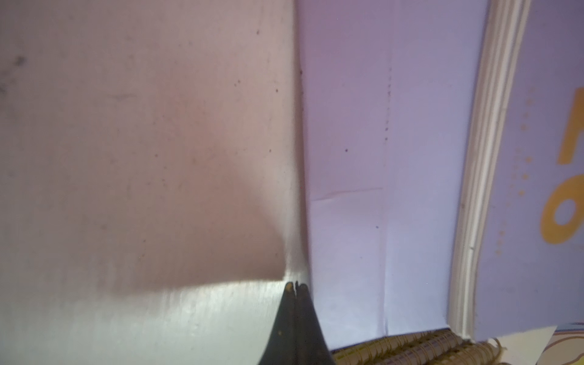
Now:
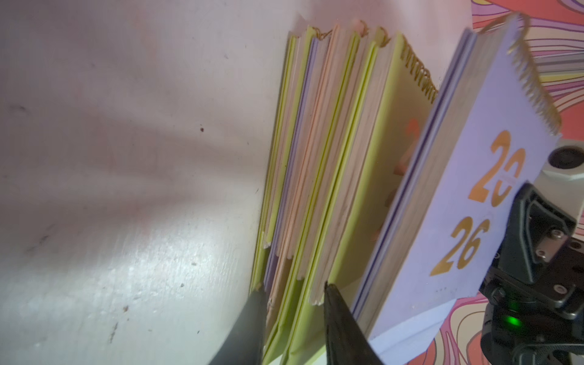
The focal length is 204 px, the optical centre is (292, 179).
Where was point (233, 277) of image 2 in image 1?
out of view
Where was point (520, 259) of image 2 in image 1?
out of view
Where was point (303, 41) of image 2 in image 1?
out of view
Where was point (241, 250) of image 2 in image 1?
out of view
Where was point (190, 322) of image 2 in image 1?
out of view
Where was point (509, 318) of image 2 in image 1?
out of view
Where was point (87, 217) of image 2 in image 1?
out of view
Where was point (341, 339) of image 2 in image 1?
on the gripper
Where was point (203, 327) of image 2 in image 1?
out of view
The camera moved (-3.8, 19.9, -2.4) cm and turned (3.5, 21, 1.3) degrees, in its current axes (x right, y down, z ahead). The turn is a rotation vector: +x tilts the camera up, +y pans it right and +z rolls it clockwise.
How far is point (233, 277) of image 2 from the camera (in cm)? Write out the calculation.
Match in image 1: out of view, so can't triangulate
Depth by eye ~ 14.3 cm
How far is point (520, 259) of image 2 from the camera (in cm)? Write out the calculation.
Match in image 1: out of view, so can't triangulate
Depth by eye ~ 17.2 cm
